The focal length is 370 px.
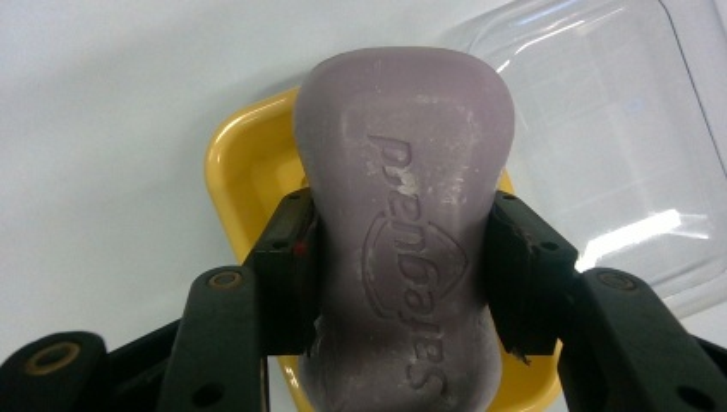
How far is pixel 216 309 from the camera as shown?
60 millimetres

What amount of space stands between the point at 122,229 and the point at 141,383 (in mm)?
116

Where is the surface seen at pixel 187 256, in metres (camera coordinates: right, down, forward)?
(-0.074, 0.021, 0.155)

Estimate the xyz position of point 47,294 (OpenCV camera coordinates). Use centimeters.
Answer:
(-13.4, 3.7, 15.6)

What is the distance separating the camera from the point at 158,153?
0.153 m

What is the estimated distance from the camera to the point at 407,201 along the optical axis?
7.0 centimetres

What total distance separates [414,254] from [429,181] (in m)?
0.014

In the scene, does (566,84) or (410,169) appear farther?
(566,84)

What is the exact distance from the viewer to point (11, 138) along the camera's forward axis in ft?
0.500

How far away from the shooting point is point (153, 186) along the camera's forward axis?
0.154 meters

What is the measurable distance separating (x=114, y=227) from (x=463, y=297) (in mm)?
148

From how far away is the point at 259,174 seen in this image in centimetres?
13.8

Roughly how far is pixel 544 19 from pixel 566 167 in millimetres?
60

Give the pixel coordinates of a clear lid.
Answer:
[618, 129]

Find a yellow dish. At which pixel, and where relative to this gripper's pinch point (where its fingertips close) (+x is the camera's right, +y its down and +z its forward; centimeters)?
[244, 172], offset (-5.1, -1.9, 1.7)

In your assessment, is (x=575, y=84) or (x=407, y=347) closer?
(x=407, y=347)

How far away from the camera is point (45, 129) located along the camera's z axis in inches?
5.99

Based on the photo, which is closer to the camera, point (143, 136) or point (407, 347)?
point (407, 347)

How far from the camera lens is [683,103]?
15.2cm
